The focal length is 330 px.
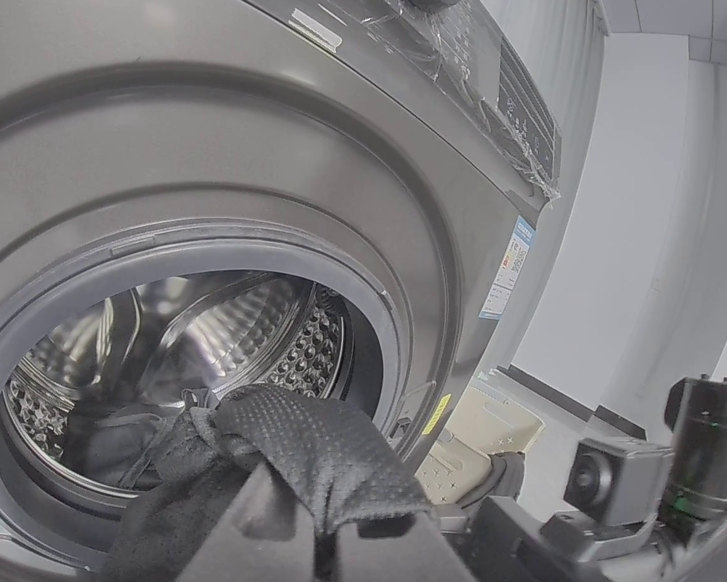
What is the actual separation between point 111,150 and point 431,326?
26.9 cm

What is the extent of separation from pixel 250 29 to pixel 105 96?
6.5 cm

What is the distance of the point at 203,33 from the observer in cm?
9.2

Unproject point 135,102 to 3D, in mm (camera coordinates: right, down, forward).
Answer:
(-90, -73, 96)

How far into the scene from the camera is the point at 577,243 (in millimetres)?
2195

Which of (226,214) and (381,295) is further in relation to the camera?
(381,295)

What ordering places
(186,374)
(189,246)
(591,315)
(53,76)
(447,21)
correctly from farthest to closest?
1. (591,315)
2. (186,374)
3. (447,21)
4. (189,246)
5. (53,76)

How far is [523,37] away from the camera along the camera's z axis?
113.2cm

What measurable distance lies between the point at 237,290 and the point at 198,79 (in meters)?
0.397

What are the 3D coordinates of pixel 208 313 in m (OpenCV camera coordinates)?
(-0.236, 0.039, 0.469)

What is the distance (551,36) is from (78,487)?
2.239 m

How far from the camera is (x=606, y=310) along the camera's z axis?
2062 millimetres

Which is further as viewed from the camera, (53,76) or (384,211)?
(384,211)

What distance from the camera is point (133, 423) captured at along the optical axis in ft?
1.092

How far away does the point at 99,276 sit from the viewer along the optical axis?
11.0 centimetres

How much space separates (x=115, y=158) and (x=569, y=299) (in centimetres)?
266.0

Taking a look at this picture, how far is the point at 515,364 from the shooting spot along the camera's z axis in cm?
245.3

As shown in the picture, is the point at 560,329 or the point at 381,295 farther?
the point at 560,329

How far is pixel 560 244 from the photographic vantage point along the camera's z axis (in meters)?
2.282

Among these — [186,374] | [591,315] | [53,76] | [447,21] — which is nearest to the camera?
[53,76]

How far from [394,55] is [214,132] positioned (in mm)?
104

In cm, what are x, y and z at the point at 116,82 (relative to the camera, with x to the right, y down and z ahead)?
(-9.2, -7.7, 8.5)

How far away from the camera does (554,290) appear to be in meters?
2.294
